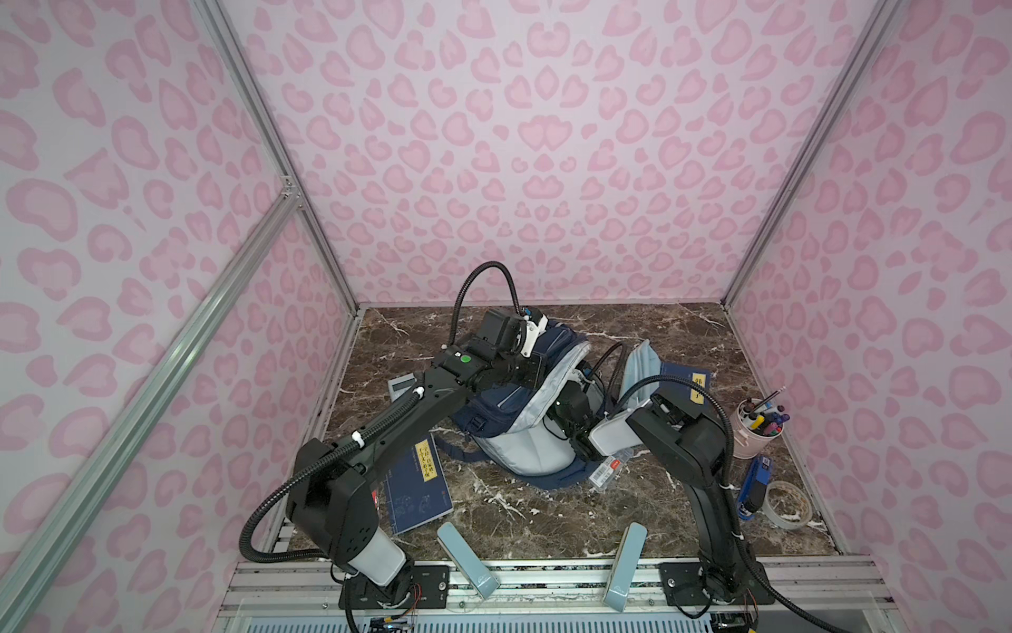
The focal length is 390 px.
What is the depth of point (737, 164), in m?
0.94
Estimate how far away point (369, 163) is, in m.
0.93
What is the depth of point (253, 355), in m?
0.84
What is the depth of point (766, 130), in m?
0.88
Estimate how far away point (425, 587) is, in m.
0.74
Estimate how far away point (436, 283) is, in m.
1.21
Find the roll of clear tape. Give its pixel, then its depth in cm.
(788, 505), 84.4 cm
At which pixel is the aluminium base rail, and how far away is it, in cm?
(555, 584), 76.5 cm
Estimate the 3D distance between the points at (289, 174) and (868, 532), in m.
1.45
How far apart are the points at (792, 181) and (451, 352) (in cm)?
91.2
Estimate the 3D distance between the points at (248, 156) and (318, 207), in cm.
20.5
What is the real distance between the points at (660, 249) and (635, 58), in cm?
48.9
